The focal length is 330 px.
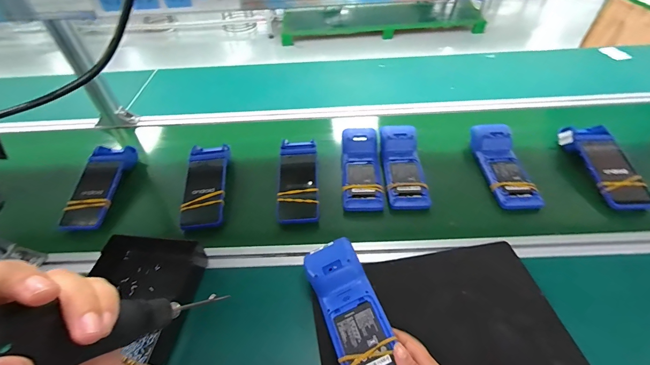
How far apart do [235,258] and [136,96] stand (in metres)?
0.705

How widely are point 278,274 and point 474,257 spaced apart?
325mm

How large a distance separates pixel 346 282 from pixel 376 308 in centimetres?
5.4

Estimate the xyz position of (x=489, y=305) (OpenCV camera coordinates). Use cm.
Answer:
(25.0, 18.7, 49.5)

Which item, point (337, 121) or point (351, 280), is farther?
point (337, 121)

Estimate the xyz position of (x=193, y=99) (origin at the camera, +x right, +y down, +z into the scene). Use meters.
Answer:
(-0.408, -0.259, 1.013)

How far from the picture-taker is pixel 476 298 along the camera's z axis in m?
0.502

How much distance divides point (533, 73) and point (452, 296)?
848mm

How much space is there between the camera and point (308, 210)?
63.2cm

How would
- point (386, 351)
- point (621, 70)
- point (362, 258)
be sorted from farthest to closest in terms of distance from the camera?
1. point (621, 70)
2. point (362, 258)
3. point (386, 351)

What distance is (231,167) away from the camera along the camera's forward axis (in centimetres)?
78.8

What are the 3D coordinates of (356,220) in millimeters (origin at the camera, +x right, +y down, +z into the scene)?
(63, 75, 645)

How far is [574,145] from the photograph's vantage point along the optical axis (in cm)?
70.5

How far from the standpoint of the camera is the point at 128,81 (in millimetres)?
1068

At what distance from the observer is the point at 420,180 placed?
0.680 meters

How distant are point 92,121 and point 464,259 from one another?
964 millimetres

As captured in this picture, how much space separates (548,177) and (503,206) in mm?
231

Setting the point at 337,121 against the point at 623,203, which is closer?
the point at 623,203

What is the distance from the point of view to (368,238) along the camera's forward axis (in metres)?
0.624

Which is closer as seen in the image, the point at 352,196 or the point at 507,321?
the point at 507,321

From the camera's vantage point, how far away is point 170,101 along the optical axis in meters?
0.997

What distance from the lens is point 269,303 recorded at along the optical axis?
518mm

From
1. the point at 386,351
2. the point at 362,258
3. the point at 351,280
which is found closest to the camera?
the point at 386,351
